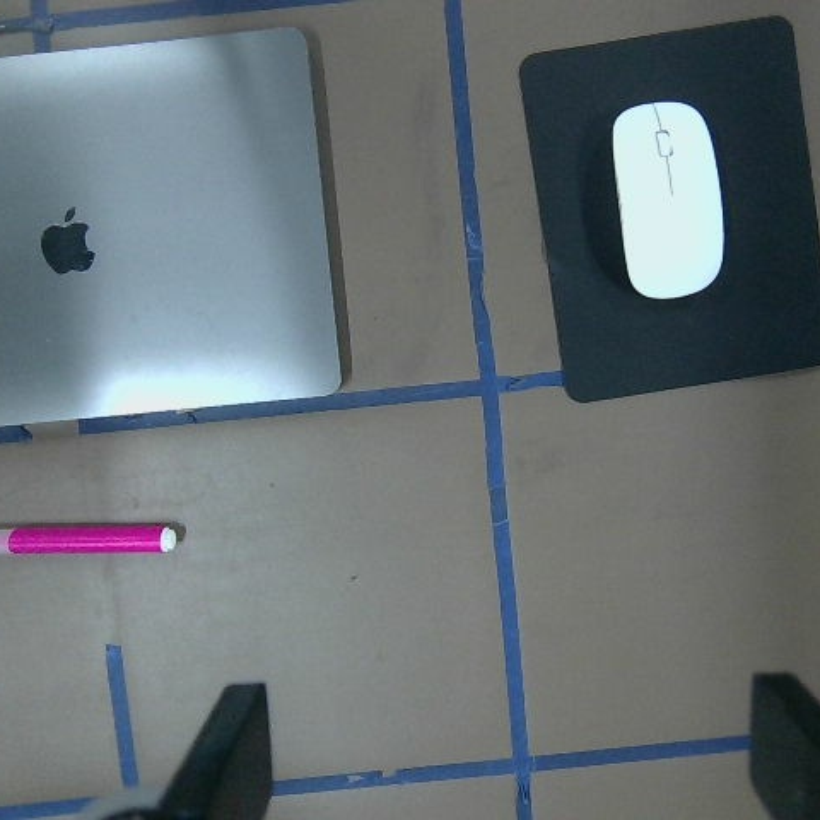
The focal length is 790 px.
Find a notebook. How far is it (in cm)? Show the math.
Pixel: (113, 240)
Endpoints: (84, 51), (119, 415)
Size in the image = √((119 - 84)² + (415 - 51)²) = 366 px
Physical size ≈ 21.4 cm
Depth = focal length × physical size / size in the image = 790 × 21.4 / 366 = 46.2 cm
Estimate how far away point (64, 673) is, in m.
0.50
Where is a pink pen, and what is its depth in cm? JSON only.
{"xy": [128, 537], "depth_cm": 47.8}
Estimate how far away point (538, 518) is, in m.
0.49
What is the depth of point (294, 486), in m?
0.49
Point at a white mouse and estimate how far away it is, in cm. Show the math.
Pixel: (665, 158)
Endpoints: (658, 103), (681, 297)
Size in the image = √((681 - 658)² + (297 - 103)²) = 195 px
Physical size ≈ 11.2 cm
Depth = focal length × physical size / size in the image = 790 × 11.2 / 195 = 45.4 cm
